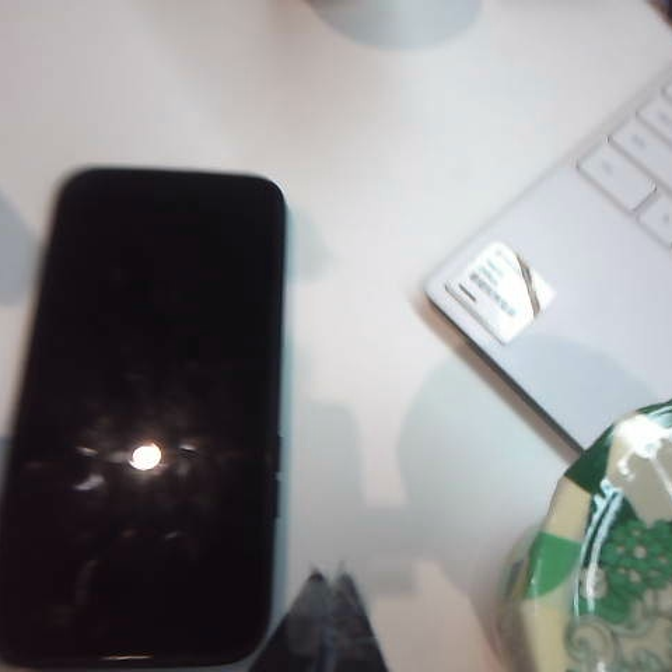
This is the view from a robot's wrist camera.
- Answer right or left: which side of the white laptop is the gripper on in the image?
= left
- Would the gripper's fingertips need to travel more than 6 inches in a straight line to reach the black phone? Answer yes or no.
= No.
- For reaching the black phone, does the white laptop go up or down in the picture?
= down
